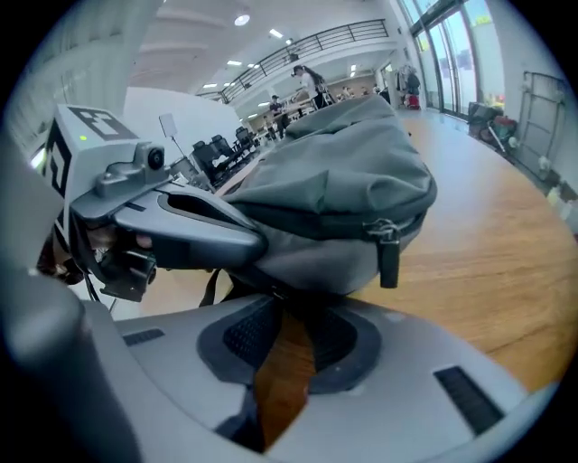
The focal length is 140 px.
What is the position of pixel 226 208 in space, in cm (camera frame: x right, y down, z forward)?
(-5.8, -1.6, 11.1)

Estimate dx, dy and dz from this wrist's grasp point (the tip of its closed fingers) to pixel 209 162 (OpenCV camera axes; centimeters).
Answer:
(-180.5, -146.9, 246.2)

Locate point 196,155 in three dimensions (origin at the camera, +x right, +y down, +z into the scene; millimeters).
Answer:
(-2036, -1501, 2352)

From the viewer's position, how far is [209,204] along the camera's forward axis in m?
0.109

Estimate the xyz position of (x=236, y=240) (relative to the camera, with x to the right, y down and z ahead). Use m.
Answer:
(-0.037, 0.009, 0.085)

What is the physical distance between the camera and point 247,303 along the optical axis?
78 millimetres

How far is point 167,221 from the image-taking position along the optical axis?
64 mm

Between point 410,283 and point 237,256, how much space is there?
14.2 cm

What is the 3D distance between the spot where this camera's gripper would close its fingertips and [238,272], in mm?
44

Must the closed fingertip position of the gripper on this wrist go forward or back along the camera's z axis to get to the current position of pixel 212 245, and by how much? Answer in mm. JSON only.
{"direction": "back", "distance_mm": 31}

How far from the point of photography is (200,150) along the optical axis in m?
2.447

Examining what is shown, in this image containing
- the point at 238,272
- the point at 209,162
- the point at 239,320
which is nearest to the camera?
the point at 239,320

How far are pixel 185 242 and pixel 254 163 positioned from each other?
2.470 feet

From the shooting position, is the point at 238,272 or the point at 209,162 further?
the point at 209,162

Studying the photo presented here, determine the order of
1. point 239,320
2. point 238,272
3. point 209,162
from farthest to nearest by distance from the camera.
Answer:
1. point 209,162
2. point 238,272
3. point 239,320

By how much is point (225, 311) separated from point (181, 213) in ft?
0.216

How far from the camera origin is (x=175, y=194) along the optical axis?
89mm

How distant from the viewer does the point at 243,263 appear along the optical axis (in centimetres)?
9.4

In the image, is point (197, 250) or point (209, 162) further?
point (209, 162)

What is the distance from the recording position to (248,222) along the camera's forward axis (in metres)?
0.111

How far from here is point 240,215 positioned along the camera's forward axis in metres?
0.114

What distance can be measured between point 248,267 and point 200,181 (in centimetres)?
163.4

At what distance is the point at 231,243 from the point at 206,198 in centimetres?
5.9

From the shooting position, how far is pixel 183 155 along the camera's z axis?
2228 mm

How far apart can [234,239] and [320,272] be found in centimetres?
6.5
